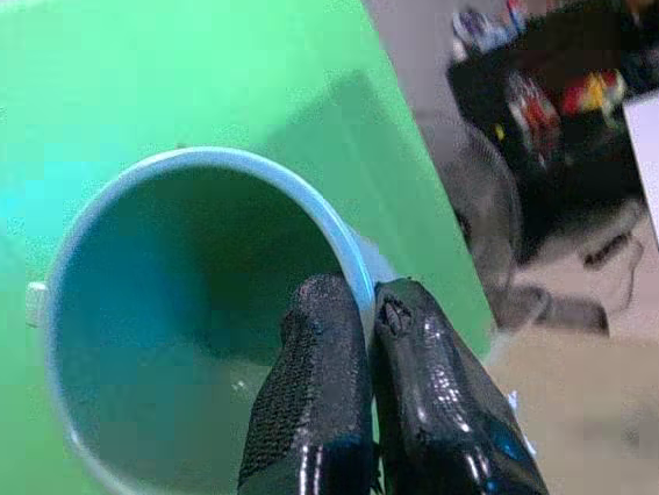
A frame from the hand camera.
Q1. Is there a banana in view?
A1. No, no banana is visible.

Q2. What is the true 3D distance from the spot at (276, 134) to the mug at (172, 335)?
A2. 287 mm.

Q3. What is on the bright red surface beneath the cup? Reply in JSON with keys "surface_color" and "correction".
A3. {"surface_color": "green", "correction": "The surface beneath the cup is bright green, not red; a shadow falls on it."}

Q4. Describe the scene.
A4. Two black gripper fingers are at the rim of a pale blue, round-mouthed cup, which is over a bright green surface. The background is blurry, with a dark piece of furniture holding colorful items and some objects on the floor below.

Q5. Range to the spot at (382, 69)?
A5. 482 mm.

